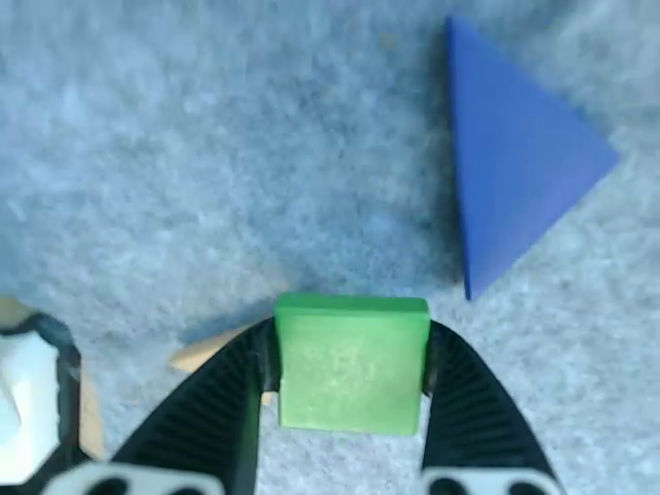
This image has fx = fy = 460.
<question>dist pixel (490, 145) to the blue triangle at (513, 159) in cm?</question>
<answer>About 0.6cm.</answer>
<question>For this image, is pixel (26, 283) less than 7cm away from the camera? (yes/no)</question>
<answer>No.</answer>
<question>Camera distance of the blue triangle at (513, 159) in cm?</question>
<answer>About 10.4cm.</answer>
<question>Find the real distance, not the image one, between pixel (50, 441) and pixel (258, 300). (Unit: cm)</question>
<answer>About 10.6cm.</answer>
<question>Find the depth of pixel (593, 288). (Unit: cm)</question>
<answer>About 12.3cm.</answer>
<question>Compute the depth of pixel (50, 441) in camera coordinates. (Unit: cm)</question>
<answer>About 17.3cm.</answer>
